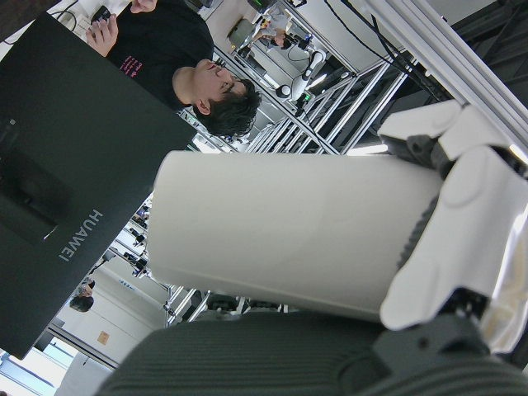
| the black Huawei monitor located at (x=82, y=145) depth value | 0.635 meters |
